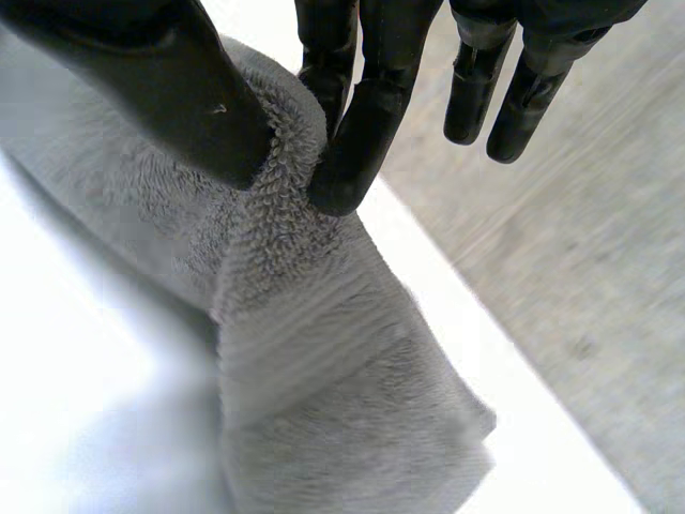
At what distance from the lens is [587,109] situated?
1.897ft

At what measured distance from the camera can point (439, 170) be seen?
2.352 feet

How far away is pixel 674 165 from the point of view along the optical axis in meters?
0.51

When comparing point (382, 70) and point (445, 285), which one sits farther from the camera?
point (445, 285)

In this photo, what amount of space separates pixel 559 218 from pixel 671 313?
0.17 meters

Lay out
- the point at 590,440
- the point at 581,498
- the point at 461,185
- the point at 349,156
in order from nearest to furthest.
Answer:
the point at 349,156
the point at 581,498
the point at 590,440
the point at 461,185

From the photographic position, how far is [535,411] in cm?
50.8

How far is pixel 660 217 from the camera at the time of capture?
1.688 feet

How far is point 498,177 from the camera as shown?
0.65 meters

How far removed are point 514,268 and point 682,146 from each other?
248mm

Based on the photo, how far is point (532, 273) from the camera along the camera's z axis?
60.6 centimetres

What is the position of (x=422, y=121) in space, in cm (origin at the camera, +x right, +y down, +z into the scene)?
(14.8, -23.4, 74.8)

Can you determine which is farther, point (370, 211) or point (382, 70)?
point (370, 211)

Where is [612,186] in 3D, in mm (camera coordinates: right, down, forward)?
(361, -88, 550)

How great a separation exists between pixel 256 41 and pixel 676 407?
895 millimetres

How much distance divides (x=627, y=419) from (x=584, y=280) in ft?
0.58

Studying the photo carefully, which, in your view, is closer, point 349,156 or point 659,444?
point 349,156

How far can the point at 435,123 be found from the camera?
729 mm

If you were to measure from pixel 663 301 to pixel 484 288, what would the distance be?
221mm

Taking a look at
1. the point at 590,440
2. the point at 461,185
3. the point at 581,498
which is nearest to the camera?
the point at 581,498

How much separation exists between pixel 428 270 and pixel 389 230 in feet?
0.27

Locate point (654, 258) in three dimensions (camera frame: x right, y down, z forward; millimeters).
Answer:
(389, 6, 515)

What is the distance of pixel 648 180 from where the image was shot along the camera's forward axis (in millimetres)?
526
